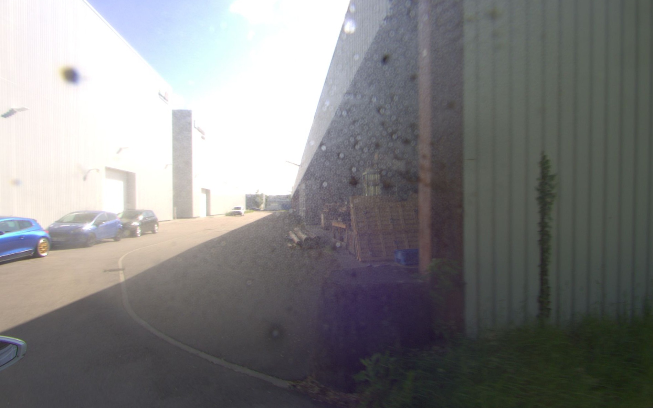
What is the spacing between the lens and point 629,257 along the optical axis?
3.61 meters

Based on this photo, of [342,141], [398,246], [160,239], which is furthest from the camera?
[342,141]

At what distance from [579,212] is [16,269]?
1252 cm

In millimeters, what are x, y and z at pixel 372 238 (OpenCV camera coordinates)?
(1204, 875, 8807)

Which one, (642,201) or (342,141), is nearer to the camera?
(642,201)

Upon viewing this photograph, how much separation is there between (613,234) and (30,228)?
47.7 feet

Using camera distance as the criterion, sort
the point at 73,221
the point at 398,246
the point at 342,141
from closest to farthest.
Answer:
the point at 398,246, the point at 73,221, the point at 342,141

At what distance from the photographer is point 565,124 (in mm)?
3554

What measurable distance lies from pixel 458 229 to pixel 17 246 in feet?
42.3

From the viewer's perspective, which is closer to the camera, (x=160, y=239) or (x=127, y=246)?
(x=127, y=246)

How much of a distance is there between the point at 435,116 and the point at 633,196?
233 centimetres

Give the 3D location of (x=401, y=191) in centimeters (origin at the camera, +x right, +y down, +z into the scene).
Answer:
(263, -41, 1189)

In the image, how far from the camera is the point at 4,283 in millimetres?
7282

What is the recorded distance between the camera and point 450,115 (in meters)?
3.47

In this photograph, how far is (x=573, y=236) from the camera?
3.55 m

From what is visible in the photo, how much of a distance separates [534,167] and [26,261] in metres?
13.3

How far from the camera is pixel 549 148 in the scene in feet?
11.6

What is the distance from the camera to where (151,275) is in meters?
8.20

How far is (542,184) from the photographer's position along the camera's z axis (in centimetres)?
349

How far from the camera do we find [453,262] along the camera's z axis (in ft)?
11.4

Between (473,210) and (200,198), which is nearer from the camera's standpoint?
(473,210)

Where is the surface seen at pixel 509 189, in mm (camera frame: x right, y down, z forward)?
(1865, -142, 3453)

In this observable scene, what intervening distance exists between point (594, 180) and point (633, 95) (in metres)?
0.96
